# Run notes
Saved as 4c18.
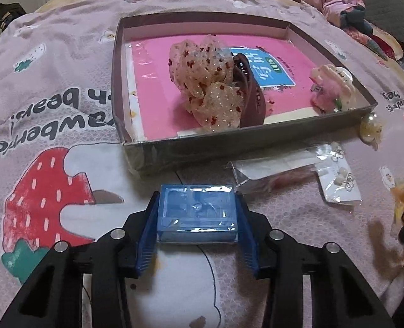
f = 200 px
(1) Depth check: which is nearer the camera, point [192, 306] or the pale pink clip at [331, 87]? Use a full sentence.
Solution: Measured from the camera, the closer of point [192, 306] and the pale pink clip at [331, 87] is point [192, 306].
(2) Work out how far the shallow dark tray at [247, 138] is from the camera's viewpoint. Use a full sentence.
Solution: The photo places the shallow dark tray at [247, 138] at a depth of 4.8 inches.
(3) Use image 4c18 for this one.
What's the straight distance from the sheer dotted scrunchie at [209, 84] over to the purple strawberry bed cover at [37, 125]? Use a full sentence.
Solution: Between the sheer dotted scrunchie at [209, 84] and the purple strawberry bed cover at [37, 125], the distance is 6.5 inches.
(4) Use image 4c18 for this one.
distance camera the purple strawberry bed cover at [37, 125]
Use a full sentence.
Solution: Seen from the camera, the purple strawberry bed cover at [37, 125] lies at a depth of 5.3 inches.
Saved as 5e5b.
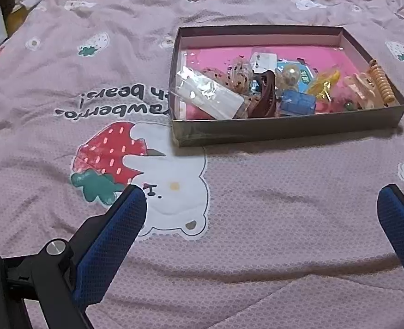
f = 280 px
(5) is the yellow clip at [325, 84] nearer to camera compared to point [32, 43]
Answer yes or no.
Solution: Yes.
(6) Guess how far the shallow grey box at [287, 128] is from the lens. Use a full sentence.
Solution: Along the camera's viewing axis, the shallow grey box at [287, 128] is 11.9 inches out.
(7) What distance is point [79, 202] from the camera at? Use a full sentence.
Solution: Measured from the camera, point [79, 202] is 10.6 inches away.
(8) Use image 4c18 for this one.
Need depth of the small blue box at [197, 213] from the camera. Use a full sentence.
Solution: Looking through the camera, the small blue box at [197, 213] is about 3.9 inches away.
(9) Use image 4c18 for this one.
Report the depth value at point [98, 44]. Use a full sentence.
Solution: The depth at point [98, 44] is 8.0 inches.
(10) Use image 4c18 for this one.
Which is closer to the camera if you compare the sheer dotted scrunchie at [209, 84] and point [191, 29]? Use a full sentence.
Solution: Out of the sheer dotted scrunchie at [209, 84] and point [191, 29], closest to the camera is the sheer dotted scrunchie at [209, 84].
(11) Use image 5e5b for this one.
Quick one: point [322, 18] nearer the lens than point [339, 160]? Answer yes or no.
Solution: No.
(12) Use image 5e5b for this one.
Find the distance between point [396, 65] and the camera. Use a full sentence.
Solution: Point [396, 65] is at a depth of 15.0 inches.
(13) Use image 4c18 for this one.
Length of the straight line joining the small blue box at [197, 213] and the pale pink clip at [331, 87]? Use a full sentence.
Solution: Measured in 3D, the distance from the small blue box at [197, 213] to the pale pink clip at [331, 87] is 7.7 inches.
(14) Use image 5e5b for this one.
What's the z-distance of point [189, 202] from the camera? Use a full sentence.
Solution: Point [189, 202] sits 10.7 inches from the camera.
